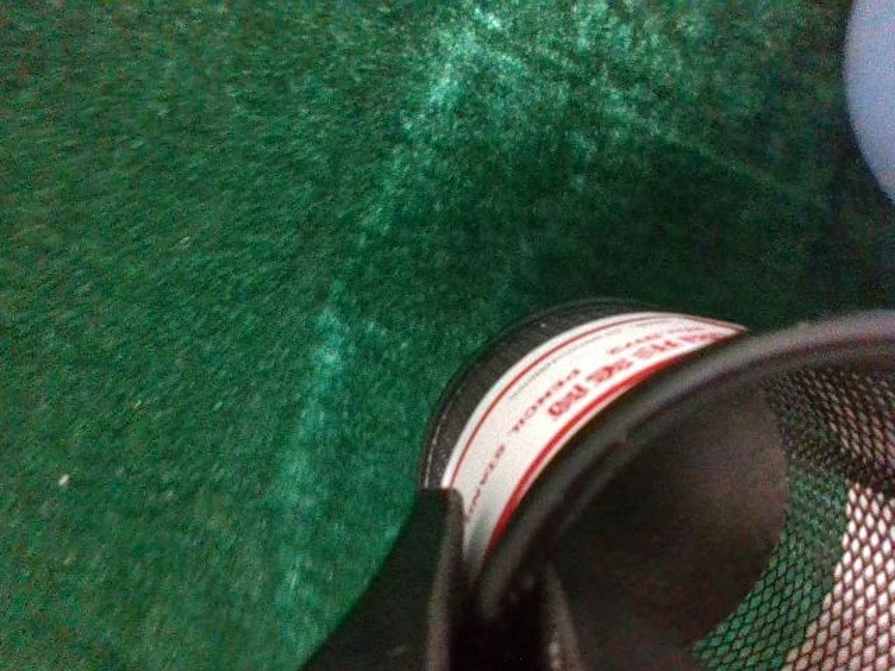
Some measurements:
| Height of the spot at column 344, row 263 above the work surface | 0 mm |
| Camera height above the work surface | 222 mm |
